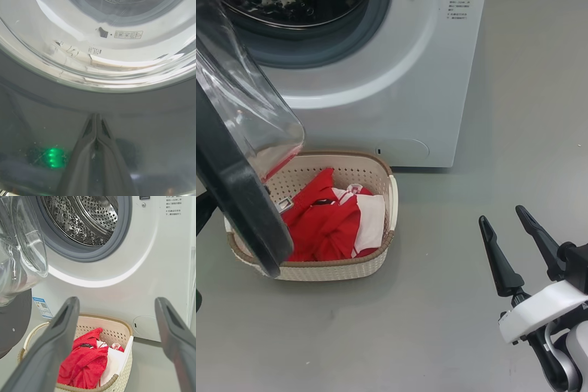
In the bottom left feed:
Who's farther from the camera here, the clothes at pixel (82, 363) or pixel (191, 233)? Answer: the clothes at pixel (82, 363)
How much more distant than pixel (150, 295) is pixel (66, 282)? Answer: 4.7 inches
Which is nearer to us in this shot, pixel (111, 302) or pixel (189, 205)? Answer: pixel (189, 205)
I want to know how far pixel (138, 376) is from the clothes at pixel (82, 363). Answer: 7.5 inches
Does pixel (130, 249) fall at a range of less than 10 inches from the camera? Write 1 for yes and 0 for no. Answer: 0
